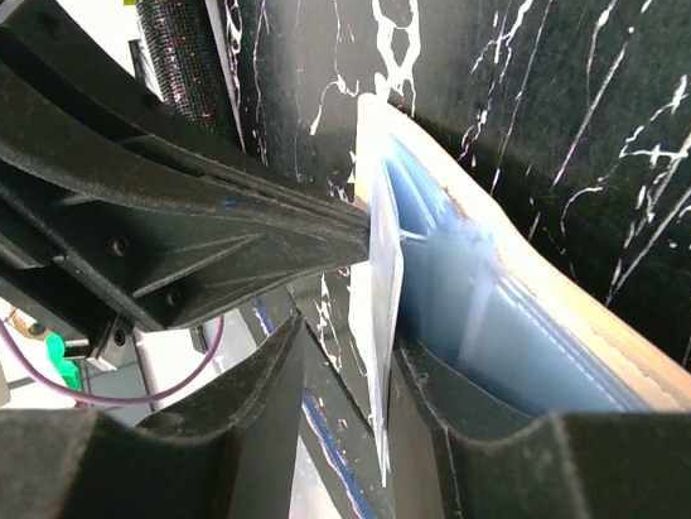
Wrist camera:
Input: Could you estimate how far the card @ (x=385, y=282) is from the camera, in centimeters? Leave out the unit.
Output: 13.2
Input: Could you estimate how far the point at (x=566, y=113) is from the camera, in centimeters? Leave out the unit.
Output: 9.6
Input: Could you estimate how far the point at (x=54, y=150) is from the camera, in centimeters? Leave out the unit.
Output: 12.2
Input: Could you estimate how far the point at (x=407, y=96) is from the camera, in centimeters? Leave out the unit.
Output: 14.2
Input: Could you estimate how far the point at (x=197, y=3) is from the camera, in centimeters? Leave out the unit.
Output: 27.9
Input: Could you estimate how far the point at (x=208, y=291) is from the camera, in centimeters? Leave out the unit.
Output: 18.0
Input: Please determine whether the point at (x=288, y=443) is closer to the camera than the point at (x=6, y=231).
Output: Yes
